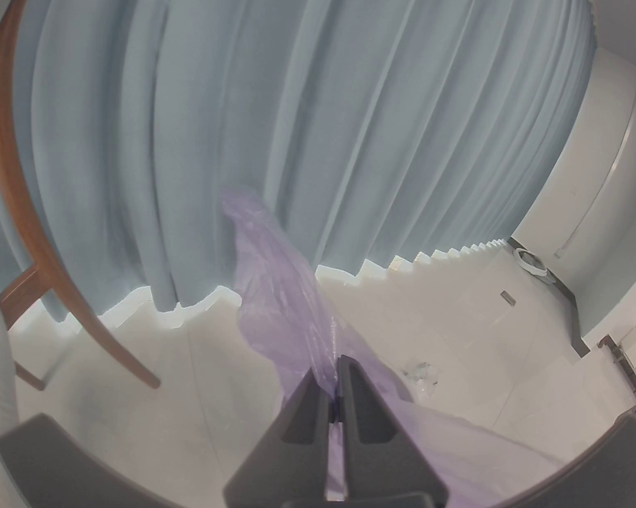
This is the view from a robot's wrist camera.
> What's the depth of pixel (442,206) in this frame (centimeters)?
78
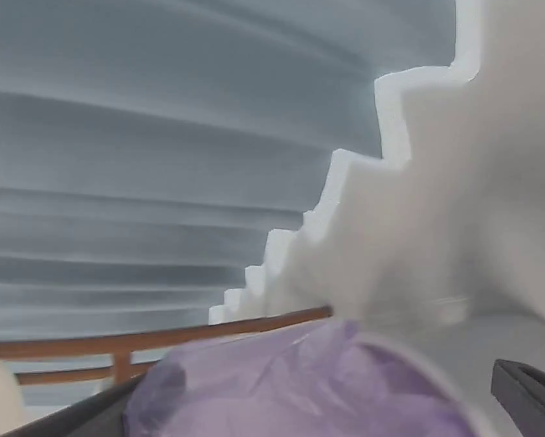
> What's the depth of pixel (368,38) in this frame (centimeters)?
37
